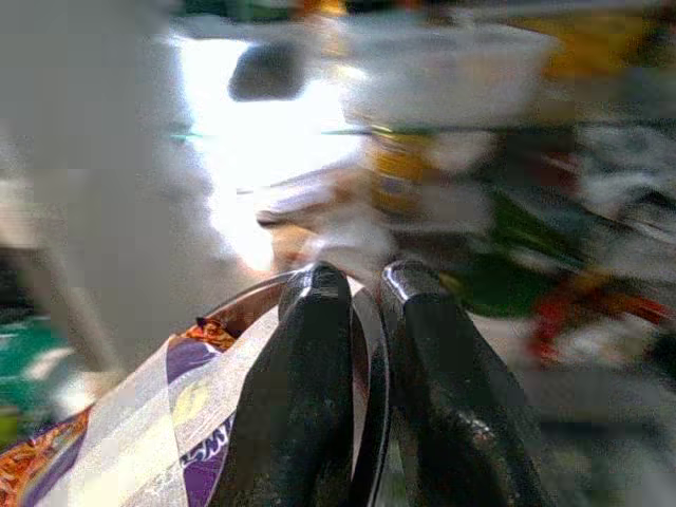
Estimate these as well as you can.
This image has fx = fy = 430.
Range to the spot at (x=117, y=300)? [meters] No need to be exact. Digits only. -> 0.30
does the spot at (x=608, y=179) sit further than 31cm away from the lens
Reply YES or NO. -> YES
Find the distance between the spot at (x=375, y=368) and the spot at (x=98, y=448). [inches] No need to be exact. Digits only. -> 4
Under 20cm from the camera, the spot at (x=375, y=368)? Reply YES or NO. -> YES
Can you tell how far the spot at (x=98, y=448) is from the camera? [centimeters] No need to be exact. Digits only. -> 14
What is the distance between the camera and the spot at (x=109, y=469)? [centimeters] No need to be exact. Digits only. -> 12
